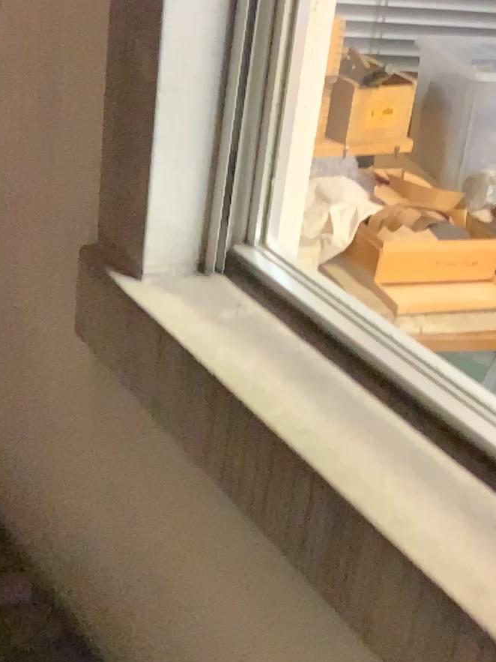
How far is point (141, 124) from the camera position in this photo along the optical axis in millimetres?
1505

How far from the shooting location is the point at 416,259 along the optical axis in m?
2.25

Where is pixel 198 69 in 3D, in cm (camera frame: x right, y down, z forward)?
(-6, -32, 152)

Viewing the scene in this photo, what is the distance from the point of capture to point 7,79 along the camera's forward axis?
6.40 feet

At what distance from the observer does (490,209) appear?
2.62 meters

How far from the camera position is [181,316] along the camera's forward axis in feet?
4.92

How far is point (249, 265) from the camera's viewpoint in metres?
1.63

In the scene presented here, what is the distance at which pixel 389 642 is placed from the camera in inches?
44.4

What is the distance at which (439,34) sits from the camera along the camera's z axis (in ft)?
11.0

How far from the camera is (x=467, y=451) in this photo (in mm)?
1268

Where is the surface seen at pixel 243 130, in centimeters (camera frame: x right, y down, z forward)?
(-1, -26, 158)

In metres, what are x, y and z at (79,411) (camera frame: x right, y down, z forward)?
(-0.26, 0.13, 1.84)
